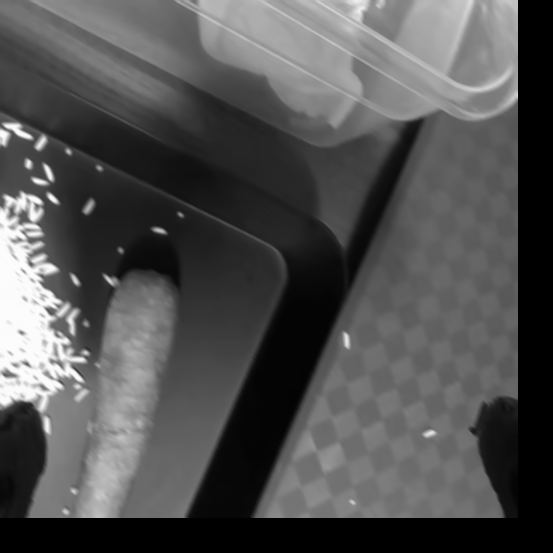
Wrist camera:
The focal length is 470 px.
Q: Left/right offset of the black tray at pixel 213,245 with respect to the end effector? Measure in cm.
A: 1.9cm to the left
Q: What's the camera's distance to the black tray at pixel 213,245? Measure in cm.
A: 20.7cm
